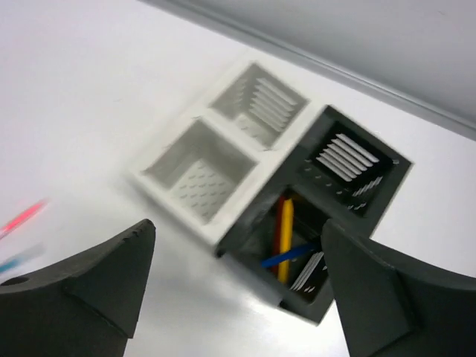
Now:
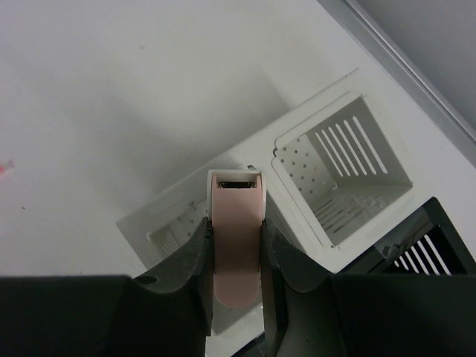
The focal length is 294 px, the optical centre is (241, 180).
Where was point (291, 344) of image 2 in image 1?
on the gripper
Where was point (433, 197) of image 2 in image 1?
[327, 105]
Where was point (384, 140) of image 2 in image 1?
[280, 83]
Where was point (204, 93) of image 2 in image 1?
[170, 117]
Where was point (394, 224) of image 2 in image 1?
[306, 127]
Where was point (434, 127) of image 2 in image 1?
[346, 87]
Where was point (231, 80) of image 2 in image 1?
[186, 103]
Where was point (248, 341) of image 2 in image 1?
[233, 224]
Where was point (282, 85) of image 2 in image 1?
hidden
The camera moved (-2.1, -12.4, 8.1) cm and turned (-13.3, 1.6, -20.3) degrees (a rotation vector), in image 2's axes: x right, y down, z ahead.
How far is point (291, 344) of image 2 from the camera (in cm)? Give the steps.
Same point in image 1: it moves with the camera, so can't triangulate
Depth ≈ 6.5 cm
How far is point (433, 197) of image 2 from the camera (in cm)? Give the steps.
Same point in image 1: (327, 105)
Lens distortion: small
Without the rotation = (327, 105) rotated by (13.3, -1.6, 20.3) degrees = (359, 66)
Parallax in y = 66 - 197 = -131 px
Pixels from centre = 66 - 180 = -114 px
Depth = (focal length · move down - pixels from centre · move ahead) / parallax = (294 · (-12.4) - (-114) · 8.1) / (-131) = (-3645.6 - (-923.4)) / (-131) = -2722.2 / (-131) = 20.8 cm
